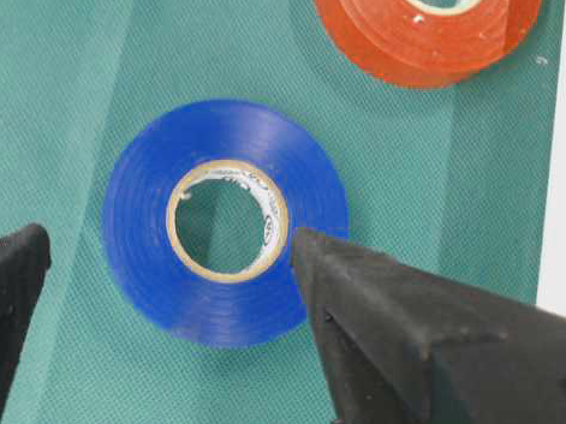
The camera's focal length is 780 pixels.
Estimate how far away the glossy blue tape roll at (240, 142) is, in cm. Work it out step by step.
True size ≈ 7.4 cm
Opposite edges: (165, 330), (276, 112)
Size in pixels = √((276 - 165)² + (330 - 112)²) = 245 px
Distance = focal length · true size / size in pixels = 780 · 7.4 / 245 = 23.6 cm
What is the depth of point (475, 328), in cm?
9.4
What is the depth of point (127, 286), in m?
0.23
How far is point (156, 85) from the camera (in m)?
0.25
